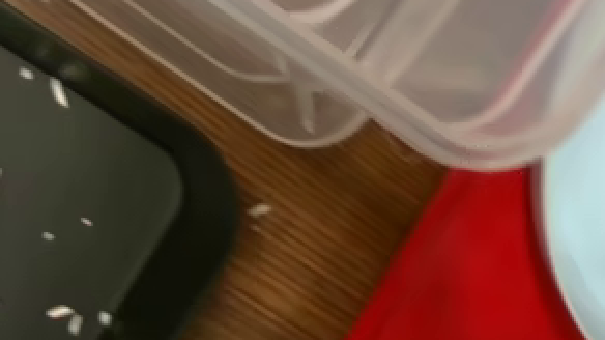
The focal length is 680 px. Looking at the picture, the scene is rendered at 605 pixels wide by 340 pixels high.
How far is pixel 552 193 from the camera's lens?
22.3cm

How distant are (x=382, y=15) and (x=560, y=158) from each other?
0.246 feet

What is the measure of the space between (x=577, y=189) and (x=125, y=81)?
0.149 m

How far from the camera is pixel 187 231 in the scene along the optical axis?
201 mm

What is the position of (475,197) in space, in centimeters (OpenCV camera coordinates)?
(5.6, 1.0, 22.4)

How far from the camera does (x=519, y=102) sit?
21.4 centimetres

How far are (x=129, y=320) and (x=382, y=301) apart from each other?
0.082 meters

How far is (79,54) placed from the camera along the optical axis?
18.5 cm

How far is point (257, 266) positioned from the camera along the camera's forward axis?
0.211m

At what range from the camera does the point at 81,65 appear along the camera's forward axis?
18.6 centimetres

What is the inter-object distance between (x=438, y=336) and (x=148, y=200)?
108 mm

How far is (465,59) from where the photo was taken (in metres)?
0.211

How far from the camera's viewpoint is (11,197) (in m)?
0.187

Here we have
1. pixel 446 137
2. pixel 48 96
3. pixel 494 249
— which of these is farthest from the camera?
pixel 494 249

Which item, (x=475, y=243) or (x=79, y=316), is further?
(x=475, y=243)

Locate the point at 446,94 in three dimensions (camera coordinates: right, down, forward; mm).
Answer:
(43, -23, 211)

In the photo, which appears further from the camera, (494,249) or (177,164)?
(494,249)

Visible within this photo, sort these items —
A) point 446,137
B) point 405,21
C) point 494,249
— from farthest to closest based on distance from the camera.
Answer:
point 494,249 → point 405,21 → point 446,137

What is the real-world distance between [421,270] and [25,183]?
4.97 inches

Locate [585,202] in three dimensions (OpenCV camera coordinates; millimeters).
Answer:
(94, 11, 231)

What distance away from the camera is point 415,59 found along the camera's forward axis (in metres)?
0.209

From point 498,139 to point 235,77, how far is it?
105 millimetres
